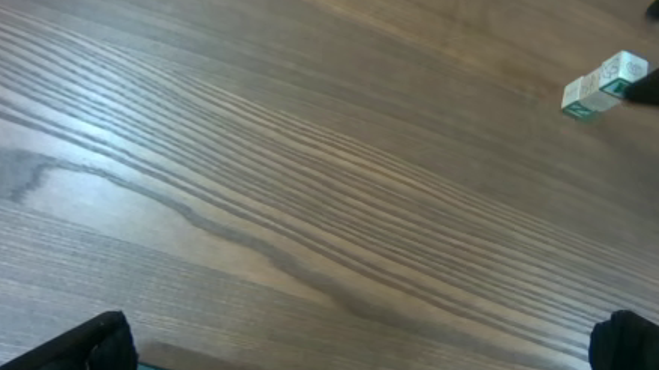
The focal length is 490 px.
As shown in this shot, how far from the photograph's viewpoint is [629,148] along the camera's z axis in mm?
513

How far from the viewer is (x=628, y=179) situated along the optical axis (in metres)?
0.50

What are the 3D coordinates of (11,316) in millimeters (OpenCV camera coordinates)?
(-235, 97, 385)

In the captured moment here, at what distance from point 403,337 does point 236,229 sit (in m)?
0.17

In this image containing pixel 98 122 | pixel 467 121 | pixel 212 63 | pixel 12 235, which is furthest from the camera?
pixel 467 121

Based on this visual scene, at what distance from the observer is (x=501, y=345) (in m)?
0.44

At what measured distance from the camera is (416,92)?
484 mm

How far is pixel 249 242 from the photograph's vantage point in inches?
16.73

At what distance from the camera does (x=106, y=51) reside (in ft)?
1.45

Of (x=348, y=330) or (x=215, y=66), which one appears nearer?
(x=348, y=330)

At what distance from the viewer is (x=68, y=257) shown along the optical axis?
40.0 centimetres

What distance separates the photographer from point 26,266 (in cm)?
39.4

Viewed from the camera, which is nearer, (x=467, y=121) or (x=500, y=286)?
(x=500, y=286)

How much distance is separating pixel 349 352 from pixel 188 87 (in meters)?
0.27

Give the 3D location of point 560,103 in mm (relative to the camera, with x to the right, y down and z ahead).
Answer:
(253, -90, 511)

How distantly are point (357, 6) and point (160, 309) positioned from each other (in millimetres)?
337

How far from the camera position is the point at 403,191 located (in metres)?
0.46

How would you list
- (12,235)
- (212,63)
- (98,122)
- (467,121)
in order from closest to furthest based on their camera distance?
(12,235), (98,122), (212,63), (467,121)

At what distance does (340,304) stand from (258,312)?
7.0cm

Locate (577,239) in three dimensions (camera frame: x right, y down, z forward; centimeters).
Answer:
(25.1, 5.6, 47.7)

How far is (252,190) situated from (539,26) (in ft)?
1.21

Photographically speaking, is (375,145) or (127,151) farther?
(375,145)

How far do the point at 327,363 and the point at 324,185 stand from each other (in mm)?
151
